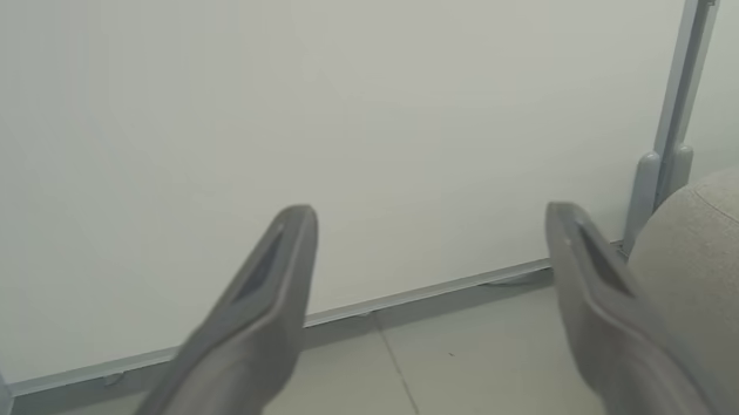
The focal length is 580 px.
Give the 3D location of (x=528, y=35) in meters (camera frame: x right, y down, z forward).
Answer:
(0.207, -0.225, 0.720)

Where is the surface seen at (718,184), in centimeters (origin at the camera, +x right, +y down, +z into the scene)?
(37.6, -2.4, 57.5)

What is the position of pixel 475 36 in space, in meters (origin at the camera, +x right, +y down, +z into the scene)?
(0.133, -0.214, 0.698)

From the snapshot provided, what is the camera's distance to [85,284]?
0.704 m

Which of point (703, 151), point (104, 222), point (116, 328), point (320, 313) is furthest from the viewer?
point (703, 151)

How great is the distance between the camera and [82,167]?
2.089ft

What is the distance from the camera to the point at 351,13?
25.19 inches

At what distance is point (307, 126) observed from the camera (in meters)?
0.690

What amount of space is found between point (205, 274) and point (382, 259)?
0.767 feet

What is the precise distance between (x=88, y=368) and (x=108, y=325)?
0.069 metres

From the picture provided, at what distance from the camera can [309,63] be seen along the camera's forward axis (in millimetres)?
653

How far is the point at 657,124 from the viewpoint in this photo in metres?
0.865

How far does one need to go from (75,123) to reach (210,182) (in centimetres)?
14.8

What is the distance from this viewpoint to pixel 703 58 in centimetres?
82.6

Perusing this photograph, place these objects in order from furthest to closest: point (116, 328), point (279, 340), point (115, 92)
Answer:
point (116, 328)
point (115, 92)
point (279, 340)

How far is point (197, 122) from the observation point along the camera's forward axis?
0.649 m

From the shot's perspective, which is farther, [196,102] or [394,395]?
[394,395]

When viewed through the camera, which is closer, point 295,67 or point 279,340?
point 279,340

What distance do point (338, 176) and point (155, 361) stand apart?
34.0 cm

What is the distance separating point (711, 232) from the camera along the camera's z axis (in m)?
0.537

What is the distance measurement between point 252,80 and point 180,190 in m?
0.153

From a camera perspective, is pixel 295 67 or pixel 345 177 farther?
pixel 345 177

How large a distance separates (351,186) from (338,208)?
3.4 centimetres
